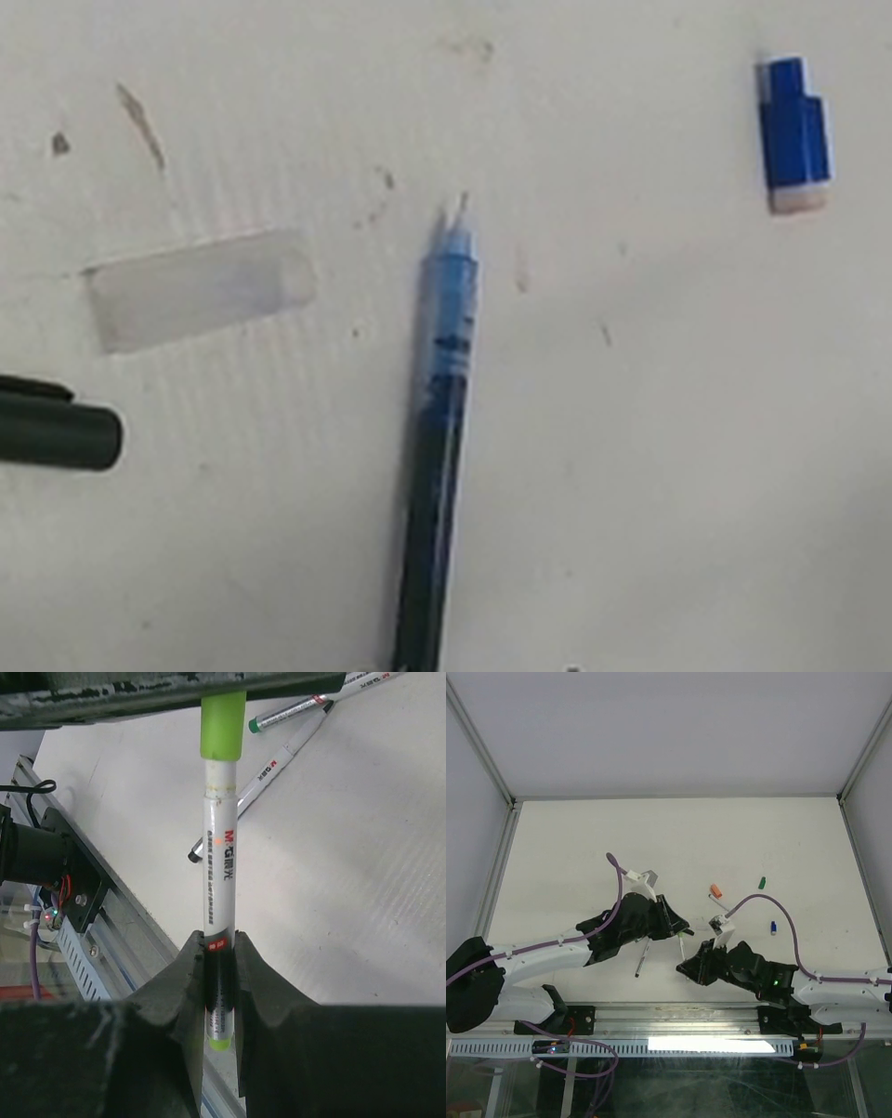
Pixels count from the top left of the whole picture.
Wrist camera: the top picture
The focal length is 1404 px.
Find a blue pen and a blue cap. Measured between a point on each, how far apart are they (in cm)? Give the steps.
Blue pen: at (433, 434), depth ~ 28.7 cm
Blue cap: at (789, 129), depth ~ 37.1 cm
Gap in the image plane ~ 12.6 cm
Depth gap = 37.1 - 28.7 = 8.4 cm
Distance = sqrt(gap in the image plane**2 + depth gap**2) = sqrt(12.6**2 + 8.4**2) = 15.1 cm
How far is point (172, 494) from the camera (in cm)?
24.9
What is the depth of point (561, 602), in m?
0.325
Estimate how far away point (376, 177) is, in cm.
28.0
